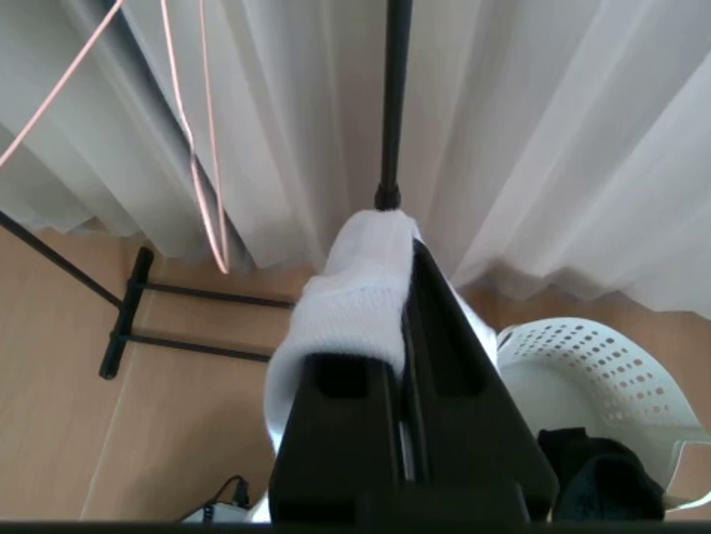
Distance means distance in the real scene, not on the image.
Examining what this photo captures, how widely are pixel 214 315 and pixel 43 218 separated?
0.62 metres

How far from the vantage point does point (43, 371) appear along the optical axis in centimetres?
136.2

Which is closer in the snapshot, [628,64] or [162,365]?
[628,64]

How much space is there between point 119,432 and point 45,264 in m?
0.61

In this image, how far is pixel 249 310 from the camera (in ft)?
4.71

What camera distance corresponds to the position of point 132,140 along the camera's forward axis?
1.01 meters

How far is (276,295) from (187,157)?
59.3cm

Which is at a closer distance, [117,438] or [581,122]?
[581,122]

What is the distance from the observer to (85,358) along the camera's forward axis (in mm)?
1380

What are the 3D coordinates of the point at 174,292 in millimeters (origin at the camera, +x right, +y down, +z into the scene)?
(-549, 80, 1460)

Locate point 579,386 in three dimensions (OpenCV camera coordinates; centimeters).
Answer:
(59.4, 31.6, 128.2)

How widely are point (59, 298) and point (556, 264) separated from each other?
1.43m

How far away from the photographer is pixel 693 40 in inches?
22.19

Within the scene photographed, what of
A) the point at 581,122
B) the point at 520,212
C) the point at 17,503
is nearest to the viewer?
the point at 581,122

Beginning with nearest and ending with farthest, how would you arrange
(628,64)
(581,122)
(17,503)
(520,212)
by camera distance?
1. (628,64)
2. (581,122)
3. (520,212)
4. (17,503)

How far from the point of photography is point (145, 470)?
4.118 ft

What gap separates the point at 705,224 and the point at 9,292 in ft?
6.03

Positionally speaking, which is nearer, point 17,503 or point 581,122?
point 581,122

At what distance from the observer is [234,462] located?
126.6 centimetres

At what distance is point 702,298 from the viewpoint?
4.186 feet

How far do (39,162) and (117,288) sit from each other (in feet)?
1.48

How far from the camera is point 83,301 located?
145.9 cm

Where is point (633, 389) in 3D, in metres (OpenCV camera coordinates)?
(0.642, 0.282, 1.119)
